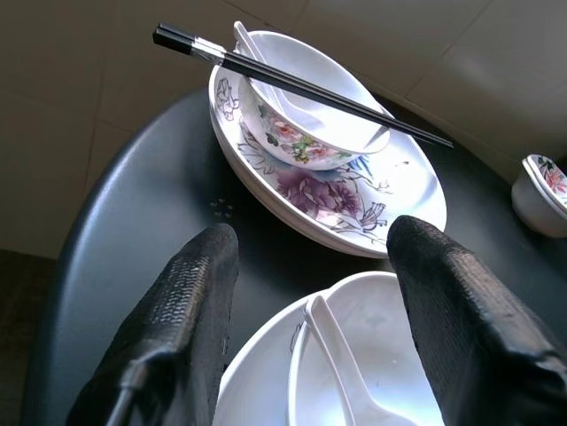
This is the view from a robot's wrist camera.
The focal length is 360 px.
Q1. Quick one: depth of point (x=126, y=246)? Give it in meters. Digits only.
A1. 0.182

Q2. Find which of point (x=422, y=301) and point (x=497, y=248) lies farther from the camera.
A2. point (x=497, y=248)

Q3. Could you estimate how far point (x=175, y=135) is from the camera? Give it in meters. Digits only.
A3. 0.246

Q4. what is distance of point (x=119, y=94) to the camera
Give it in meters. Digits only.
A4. 0.484

